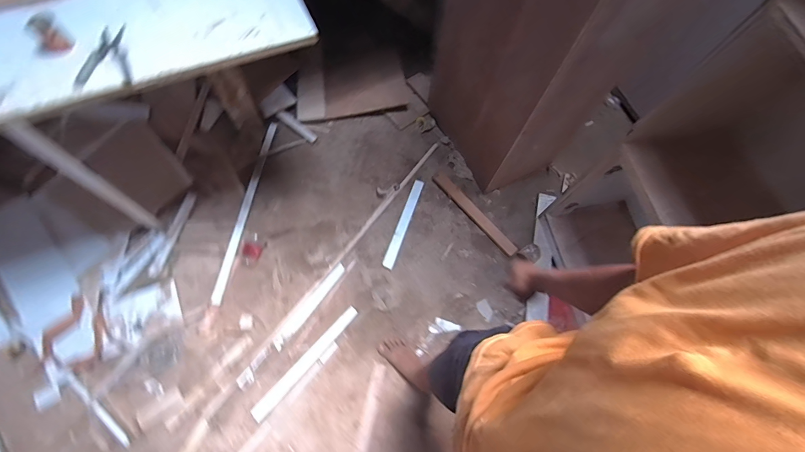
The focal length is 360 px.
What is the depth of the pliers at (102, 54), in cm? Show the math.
Opposite edges: (124, 23), (124, 85)
True span across the line of sight ≈ 14.7 cm
Span in the image = 85 - 23 = 62 px
Depth = focal length * true span / span in the image = 360 * 14.7 / 62 = 85.4 cm
